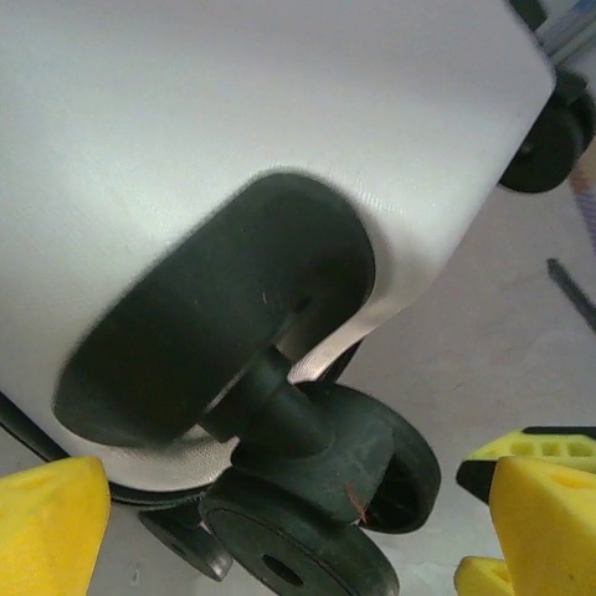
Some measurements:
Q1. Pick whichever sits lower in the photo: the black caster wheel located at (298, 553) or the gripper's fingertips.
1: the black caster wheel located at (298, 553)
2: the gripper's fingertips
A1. 1

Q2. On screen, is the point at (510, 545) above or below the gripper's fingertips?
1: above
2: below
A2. 2

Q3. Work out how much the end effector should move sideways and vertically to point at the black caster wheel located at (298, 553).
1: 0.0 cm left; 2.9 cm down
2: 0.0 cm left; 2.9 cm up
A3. 1

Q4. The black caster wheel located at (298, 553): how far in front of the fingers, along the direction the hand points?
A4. 0.7 cm

